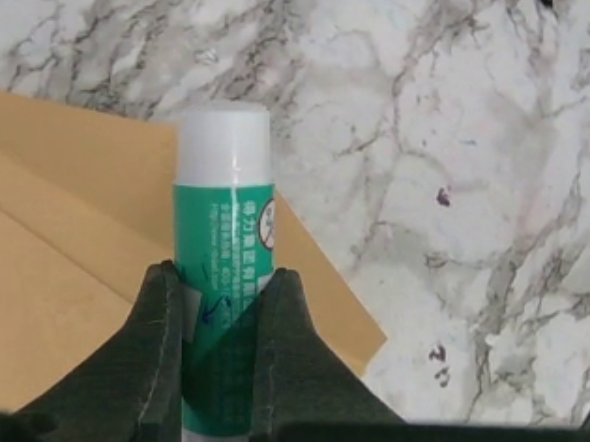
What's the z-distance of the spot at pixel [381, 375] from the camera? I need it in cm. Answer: 35.5 centimetres
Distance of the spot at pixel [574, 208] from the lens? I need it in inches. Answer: 16.6 inches
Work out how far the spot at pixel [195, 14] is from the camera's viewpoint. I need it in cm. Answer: 34.2 centimetres
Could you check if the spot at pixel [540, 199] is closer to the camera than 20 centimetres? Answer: no
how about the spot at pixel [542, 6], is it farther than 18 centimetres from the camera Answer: yes
